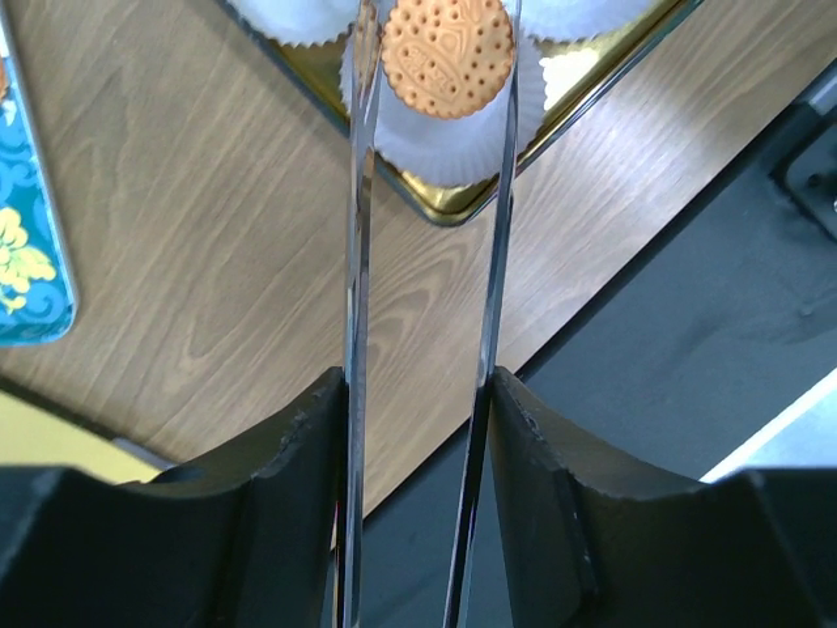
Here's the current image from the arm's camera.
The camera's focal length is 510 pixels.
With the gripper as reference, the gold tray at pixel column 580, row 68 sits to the right.
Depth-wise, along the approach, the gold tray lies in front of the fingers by 14.1 cm.
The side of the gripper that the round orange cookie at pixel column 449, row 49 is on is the right.
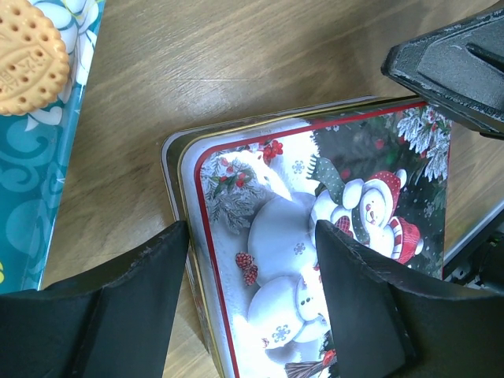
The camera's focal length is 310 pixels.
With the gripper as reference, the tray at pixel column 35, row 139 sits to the left.
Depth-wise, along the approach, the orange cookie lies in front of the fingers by 3.9 cm.
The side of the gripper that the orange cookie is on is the left.
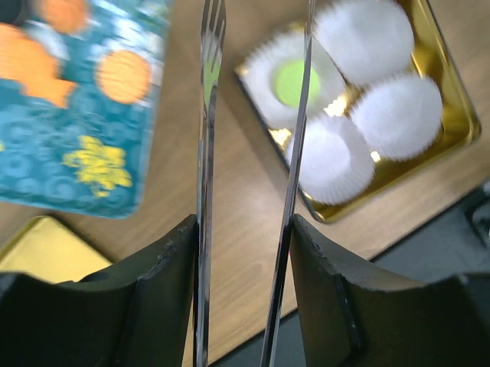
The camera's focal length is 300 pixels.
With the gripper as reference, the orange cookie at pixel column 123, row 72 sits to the left.
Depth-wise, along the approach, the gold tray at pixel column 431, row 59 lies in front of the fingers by 18.6 cm.
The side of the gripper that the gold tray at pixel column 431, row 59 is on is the right.
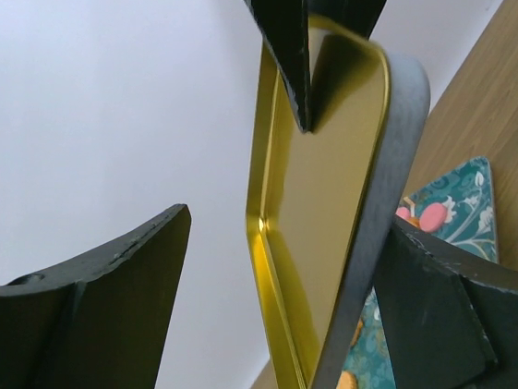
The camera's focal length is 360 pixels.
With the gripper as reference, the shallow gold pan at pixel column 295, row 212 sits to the right.
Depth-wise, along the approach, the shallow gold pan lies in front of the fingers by 3.5 cm.
